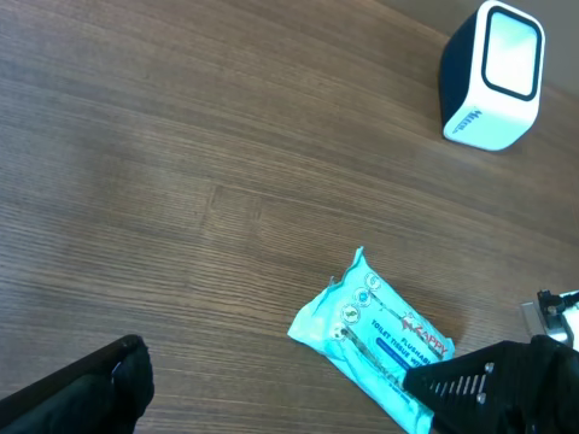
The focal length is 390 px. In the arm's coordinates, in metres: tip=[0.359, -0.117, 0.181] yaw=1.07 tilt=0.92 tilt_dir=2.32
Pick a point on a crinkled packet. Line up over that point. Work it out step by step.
Crinkled packet: at (358, 324)
Spot straight below the gripper: (226, 371)
Gap right in the image ≈ 0.085 m
Gap up in the image ≈ 0.032 m
Image right, in the arm's axes = (cos(yaw), sin(yaw)) = (cos(1.07), sin(1.07)) = (0.480, 0.877)
Image up, in the arm's axes = (-sin(yaw), cos(yaw)) = (-0.877, 0.480)
Move = gap right · image right + gap up · image up = 0.085 · (0.480, 0.877) + 0.032 · (-0.877, 0.480) = (0.013, 0.090) m
Target = tip + move = (0.359, -0.117) + (0.013, 0.090) = (0.372, -0.027) m
Distance to move = √(0.013² + 0.090²) = 0.091 m
Lined up to begin with (within 0.02 m)? 0.091 ≥ 0.02, so no
